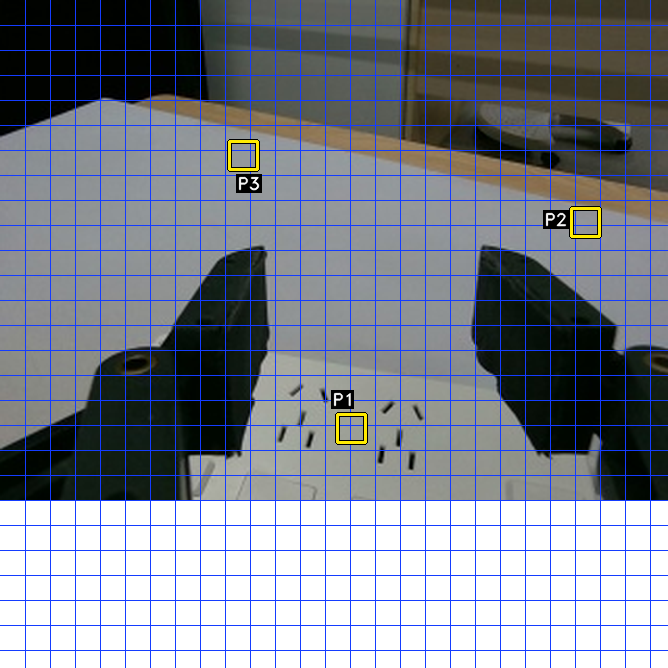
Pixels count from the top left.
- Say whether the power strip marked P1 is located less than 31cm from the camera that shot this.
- Yes
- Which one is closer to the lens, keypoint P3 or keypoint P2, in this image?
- Keypoint P2
